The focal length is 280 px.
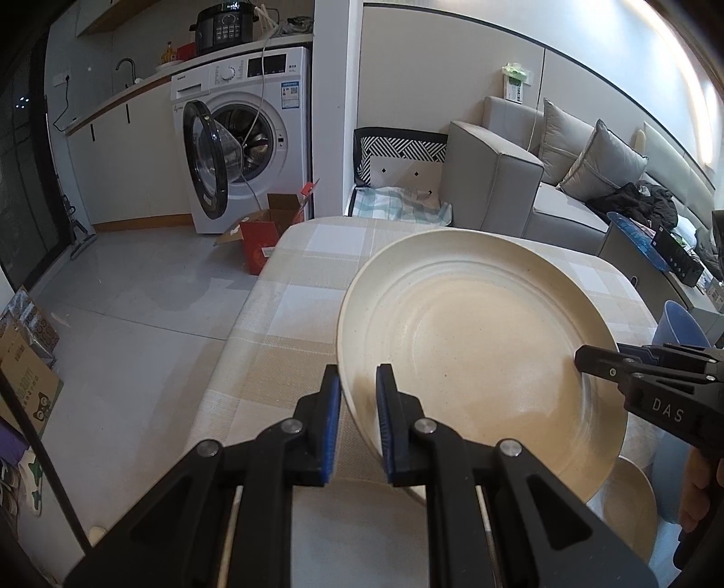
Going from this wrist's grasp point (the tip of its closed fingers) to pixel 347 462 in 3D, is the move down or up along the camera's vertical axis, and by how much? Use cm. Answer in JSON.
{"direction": "down", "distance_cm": 8.4}

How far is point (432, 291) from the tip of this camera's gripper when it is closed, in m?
0.081

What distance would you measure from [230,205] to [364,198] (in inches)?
26.26

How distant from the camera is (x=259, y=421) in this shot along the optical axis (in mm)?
197

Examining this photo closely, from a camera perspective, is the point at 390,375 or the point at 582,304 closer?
the point at 390,375

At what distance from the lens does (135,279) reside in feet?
3.257

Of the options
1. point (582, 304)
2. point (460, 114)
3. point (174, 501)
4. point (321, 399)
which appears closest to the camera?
point (174, 501)

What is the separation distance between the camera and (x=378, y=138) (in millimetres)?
1353

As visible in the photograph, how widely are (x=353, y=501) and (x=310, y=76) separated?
1.160 m

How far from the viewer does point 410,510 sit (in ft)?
0.484

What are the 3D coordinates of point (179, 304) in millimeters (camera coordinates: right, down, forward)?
(-685, 15, 900)

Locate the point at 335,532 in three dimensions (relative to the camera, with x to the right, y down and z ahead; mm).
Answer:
(-16, 157, 138)

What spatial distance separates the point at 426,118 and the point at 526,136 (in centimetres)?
56.6

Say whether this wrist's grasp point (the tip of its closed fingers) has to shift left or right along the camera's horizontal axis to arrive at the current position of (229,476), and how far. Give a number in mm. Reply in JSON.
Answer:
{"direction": "left", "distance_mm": 36}

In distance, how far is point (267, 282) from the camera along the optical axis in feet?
1.046

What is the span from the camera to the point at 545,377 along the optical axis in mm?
146

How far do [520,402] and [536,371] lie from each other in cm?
2.8

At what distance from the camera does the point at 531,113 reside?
40.10 inches

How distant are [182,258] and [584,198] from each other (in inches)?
77.54

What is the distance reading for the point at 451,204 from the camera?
1.261 meters

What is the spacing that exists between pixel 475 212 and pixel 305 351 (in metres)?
0.930

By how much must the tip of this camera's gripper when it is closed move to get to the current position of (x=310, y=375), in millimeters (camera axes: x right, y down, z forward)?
(-43, 31, 103)

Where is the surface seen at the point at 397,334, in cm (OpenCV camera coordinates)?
(2.2, 2.0, 15.9)

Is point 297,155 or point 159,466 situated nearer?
point 159,466

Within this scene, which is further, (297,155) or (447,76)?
(447,76)

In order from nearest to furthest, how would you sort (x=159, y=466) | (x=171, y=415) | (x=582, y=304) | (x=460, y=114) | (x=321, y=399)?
(x=321, y=399)
(x=582, y=304)
(x=159, y=466)
(x=171, y=415)
(x=460, y=114)

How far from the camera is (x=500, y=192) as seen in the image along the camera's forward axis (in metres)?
0.784
